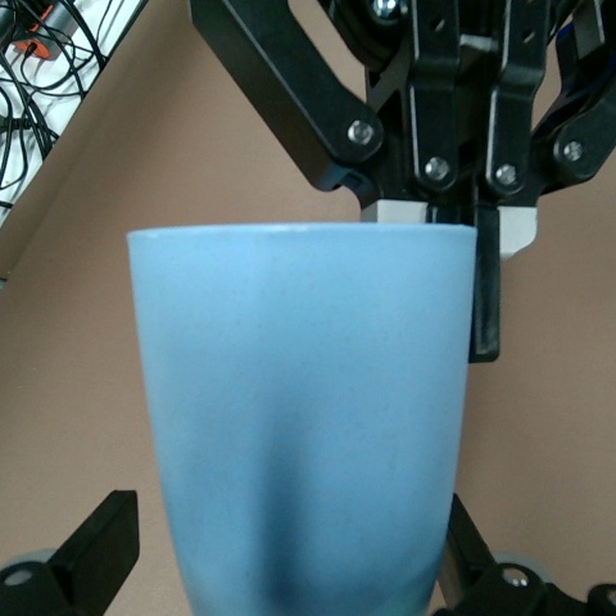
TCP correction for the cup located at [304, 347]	right 0.8 cm; up 6.4 cm
